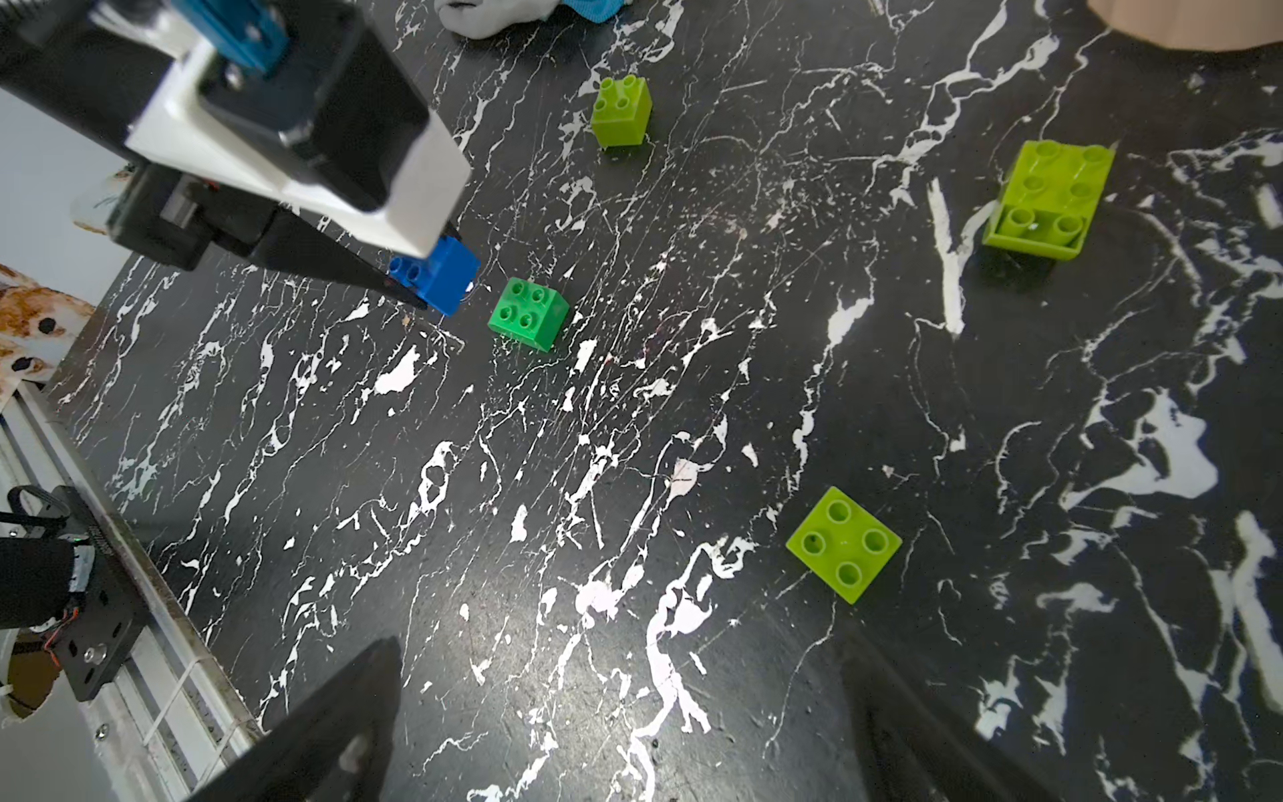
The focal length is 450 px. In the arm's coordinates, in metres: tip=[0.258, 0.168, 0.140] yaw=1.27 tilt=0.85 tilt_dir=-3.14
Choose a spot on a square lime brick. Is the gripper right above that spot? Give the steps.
Square lime brick: at (844, 544)
Spot straight below the gripper: (716, 615)
Error right in the image ≈ 0.056 m
Error up in the image ≈ 0.028 m
Image right, in the arm's axes = (cos(yaw), sin(yaw)) = (cos(1.27), sin(1.27)) = (0.296, 0.955)
Image up, in the arm's axes = (-sin(yaw), cos(yaw)) = (-0.955, 0.296)
Move = error right × image right + error up × image up = 0.056 × (0.296, 0.955) + 0.028 × (-0.955, 0.296) = (-0.010, 0.062) m
Target = tip + move = (0.258, 0.168) + (-0.010, 0.062) = (0.248, 0.230) m
Distance to move = √((-0.010)² + 0.062²) = 0.063 m
Lined up (within 0.02 m)? 0.063 ≥ 0.02, so no
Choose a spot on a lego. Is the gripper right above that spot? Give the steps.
Lego: at (1040, 221)
Spot straight below the gripper: (716, 615)
Error right in the image ≈ 0.152 m
Error up in the image ≈ 0.152 m
Image right, in the arm's axes = (cos(yaw), sin(yaw)) = (cos(1.27), sin(1.27)) = (0.296, 0.955)
Image up, in the arm's axes = (-sin(yaw), cos(yaw)) = (-0.955, 0.296)
Move = error right × image right + error up × image up = 0.152 × (0.296, 0.955) + 0.152 × (-0.955, 0.296) = (-0.100, 0.190) m
Target = tip + move = (0.258, 0.168) + (-0.100, 0.190) = (0.158, 0.358) m
Distance to move = √((-0.100)² + 0.190²) = 0.215 m
Lined up (within 0.02 m)? 0.215 ≥ 0.02, so no
